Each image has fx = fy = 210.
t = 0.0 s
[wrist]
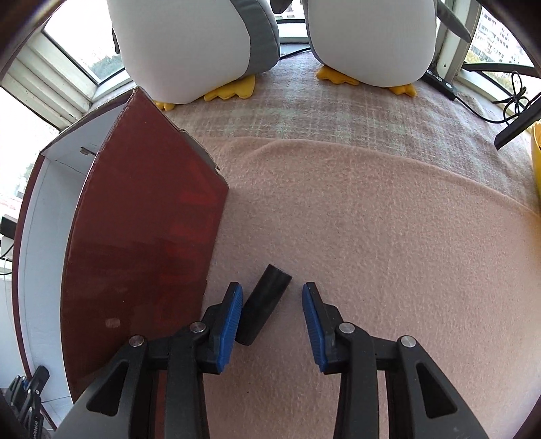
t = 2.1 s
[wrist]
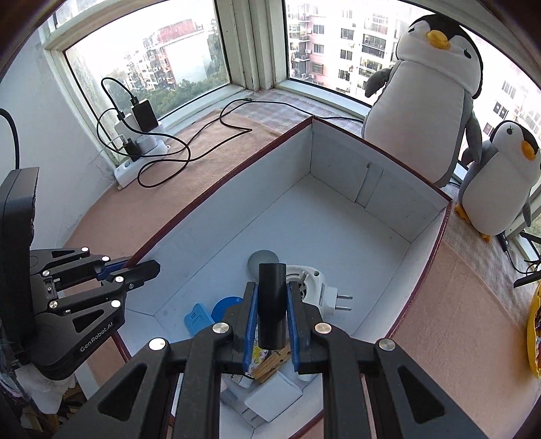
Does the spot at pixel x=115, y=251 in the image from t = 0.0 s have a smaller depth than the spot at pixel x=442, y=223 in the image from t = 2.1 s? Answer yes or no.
Yes
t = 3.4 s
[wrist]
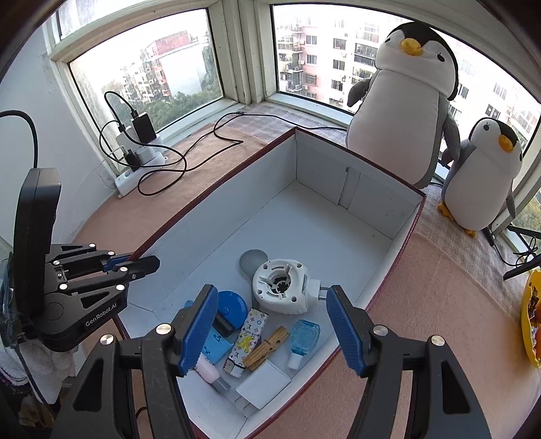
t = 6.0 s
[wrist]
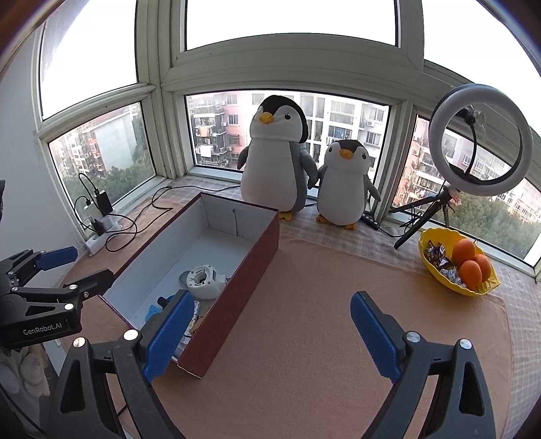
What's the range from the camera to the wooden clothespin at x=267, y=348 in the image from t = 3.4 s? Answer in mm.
~200 mm
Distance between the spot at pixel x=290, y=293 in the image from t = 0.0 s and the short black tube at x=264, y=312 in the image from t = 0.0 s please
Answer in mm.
~21 mm
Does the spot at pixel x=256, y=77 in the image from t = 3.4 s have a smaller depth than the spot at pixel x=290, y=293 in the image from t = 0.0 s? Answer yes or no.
No
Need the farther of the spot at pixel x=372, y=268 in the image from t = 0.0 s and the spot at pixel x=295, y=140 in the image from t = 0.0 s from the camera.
The spot at pixel x=295, y=140 in the image from t = 0.0 s
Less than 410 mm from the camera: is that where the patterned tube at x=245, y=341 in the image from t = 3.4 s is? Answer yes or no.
Yes
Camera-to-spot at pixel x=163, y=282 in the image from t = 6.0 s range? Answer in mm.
~386 mm
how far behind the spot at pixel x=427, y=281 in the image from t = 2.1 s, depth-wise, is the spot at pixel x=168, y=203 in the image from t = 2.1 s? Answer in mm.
~90 mm
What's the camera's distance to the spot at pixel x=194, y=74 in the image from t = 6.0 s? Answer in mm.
~440 mm
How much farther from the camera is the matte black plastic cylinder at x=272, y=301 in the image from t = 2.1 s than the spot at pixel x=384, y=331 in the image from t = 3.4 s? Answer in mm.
40 mm
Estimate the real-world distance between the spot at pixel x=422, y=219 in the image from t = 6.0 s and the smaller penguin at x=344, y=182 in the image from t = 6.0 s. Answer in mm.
~217 mm
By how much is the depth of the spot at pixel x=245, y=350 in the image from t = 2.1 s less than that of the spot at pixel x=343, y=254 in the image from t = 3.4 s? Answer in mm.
199 mm
